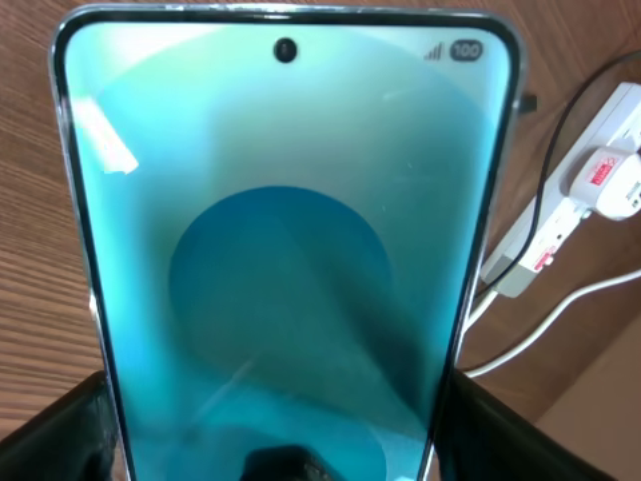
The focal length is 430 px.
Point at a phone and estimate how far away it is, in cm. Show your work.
Position in the image: (282, 254)
Opposite edges: (84, 242), (482, 242)
Size in pixels = 482 − 84 = 398 px
True size ≈ 7.1 cm
Distance from the camera = focal length × true size / size in pixels = 430 × 7.1 / 398 = 7.7 cm
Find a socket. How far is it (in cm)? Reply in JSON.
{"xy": [576, 175], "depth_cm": 35.8}
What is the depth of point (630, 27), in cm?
33.1
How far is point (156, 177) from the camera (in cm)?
7.3
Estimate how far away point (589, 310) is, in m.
0.56
